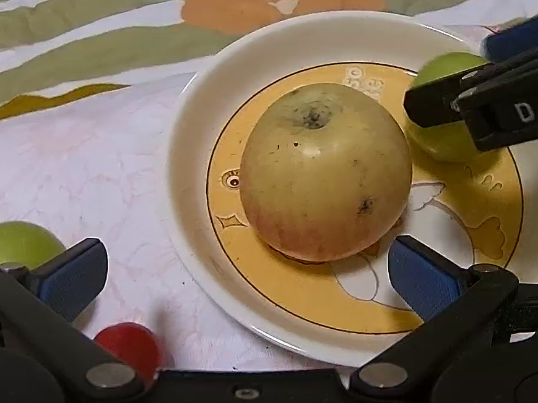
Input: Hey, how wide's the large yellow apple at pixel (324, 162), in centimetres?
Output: around 7 cm
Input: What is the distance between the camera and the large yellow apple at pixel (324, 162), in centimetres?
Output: around 16 cm
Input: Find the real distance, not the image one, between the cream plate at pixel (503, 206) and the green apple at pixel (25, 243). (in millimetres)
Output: around 222 mm
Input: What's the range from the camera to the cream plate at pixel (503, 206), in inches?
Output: around 8 in
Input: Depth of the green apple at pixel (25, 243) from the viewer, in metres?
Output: around 0.17 m
